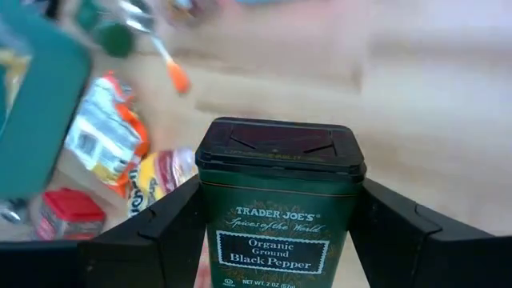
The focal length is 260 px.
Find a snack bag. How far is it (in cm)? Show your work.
Pixel: (107, 141)
Endpoints: (92, 171), (131, 92)
Size in the image = sqrt((131 - 92)**2 + (171 - 92)**2) = 88 px
True size ~ 9.7 cm
Distance = focal length * true size / size in the image = 260 * 9.7 / 88 = 28.7 cm
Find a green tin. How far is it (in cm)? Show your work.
Pixel: (283, 168)
Endpoints: (206, 202), (354, 202)
Size in the image = 354 - 206 = 148 px
True size ~ 5.1 cm
Distance = focal length * true size / size in the image = 260 * 5.1 / 148 = 9.0 cm
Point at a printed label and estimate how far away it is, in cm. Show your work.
Pixel: (248, 251)
Endpoints: (218, 248), (324, 258)
Size in the image = sqrt((324 - 218)**2 + (258 - 248)**2) = 106 px
True size ~ 4.3 cm
Distance = focal length * true size / size in the image = 260 * 4.3 / 106 = 10.5 cm
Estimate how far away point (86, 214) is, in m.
0.285
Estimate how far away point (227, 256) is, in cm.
10.7
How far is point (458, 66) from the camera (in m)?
0.170
